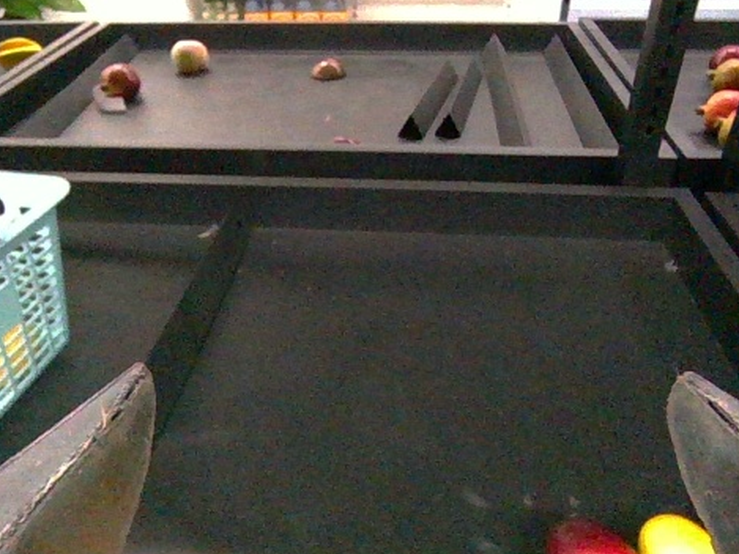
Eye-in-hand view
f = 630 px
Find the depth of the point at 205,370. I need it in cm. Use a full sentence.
Seen from the camera, the point at 205,370 lies at a depth of 66.2 cm.

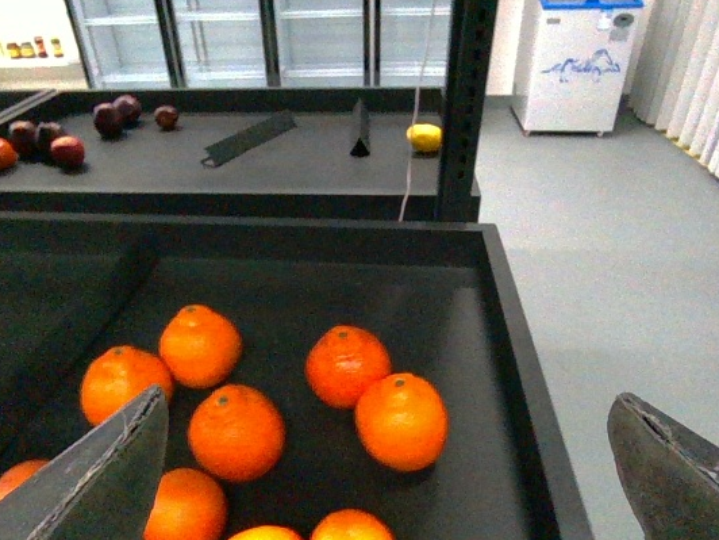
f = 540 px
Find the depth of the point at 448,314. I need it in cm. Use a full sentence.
Seen from the camera, the point at 448,314 lies at a depth of 78.7 cm.

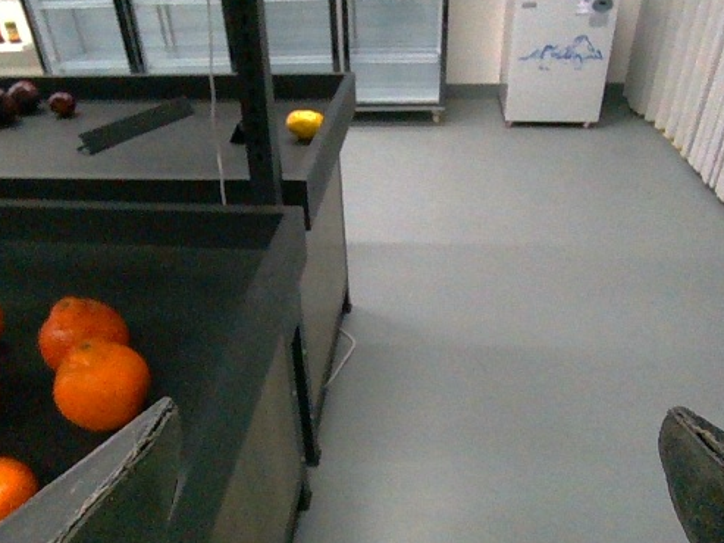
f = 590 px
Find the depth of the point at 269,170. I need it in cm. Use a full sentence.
Seen from the camera, the point at 269,170 lies at a depth of 92.2 cm.

